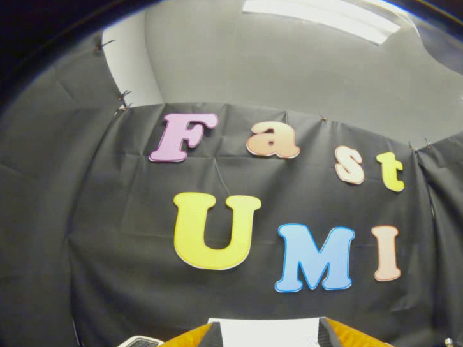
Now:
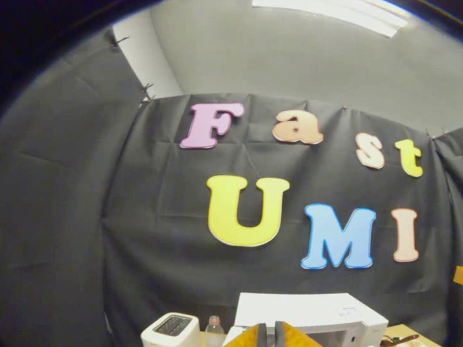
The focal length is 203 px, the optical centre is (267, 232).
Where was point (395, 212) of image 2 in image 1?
[375, 230]
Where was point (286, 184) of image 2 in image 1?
[258, 202]
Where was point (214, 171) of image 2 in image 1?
[183, 187]
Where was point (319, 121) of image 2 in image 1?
[296, 133]
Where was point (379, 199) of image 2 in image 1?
[358, 217]
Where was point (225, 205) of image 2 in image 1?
[192, 224]
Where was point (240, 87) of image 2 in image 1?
[221, 98]
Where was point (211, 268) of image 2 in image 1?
[178, 292]
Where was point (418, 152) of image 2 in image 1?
[399, 166]
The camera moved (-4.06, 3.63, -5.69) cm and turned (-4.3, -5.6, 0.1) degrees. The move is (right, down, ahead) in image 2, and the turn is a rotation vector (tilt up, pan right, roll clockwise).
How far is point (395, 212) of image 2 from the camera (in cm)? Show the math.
In image 1: (375, 230)
Lens distortion: too large to triangulate
Estimated depth ≈ 91.0 cm
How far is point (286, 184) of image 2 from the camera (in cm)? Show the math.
In image 1: (258, 202)
Lens distortion: too large to triangulate
Estimated depth ≈ 88.1 cm
